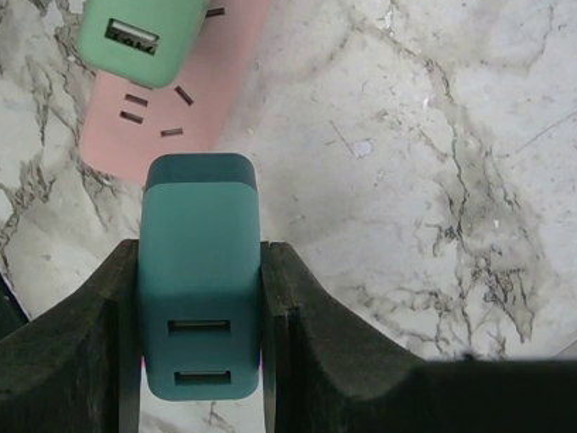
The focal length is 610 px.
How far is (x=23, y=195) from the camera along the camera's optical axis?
24.1 cm

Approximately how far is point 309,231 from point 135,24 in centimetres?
13.2

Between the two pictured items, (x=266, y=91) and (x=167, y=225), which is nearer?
(x=167, y=225)

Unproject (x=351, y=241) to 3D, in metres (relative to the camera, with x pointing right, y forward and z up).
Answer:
(0.025, 0.255, -0.010)

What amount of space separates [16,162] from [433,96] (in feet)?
0.53

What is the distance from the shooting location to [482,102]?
0.745 ft

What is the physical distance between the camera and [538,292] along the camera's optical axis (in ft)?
0.88

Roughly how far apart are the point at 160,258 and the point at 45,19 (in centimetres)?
12.9

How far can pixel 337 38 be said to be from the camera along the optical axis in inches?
8.43

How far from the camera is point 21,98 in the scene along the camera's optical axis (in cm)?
22.1

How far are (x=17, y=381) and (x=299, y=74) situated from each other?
17.1 cm

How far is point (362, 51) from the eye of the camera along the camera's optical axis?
217 millimetres

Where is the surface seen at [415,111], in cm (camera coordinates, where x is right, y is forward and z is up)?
(4.6, 22.8, 3.9)

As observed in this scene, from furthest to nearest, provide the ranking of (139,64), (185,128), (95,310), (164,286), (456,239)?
(456,239) → (185,128) → (139,64) → (164,286) → (95,310)

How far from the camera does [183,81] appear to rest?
19.2 cm

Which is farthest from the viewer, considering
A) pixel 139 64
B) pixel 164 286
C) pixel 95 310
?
pixel 139 64

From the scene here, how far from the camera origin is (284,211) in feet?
0.81

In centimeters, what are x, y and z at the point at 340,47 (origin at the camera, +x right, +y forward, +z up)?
(1.8, 21.6, 6.0)

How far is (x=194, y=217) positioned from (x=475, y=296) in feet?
0.56

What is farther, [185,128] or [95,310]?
[185,128]

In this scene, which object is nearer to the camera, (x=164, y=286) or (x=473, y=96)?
(x=164, y=286)

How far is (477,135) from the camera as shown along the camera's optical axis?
23.3cm
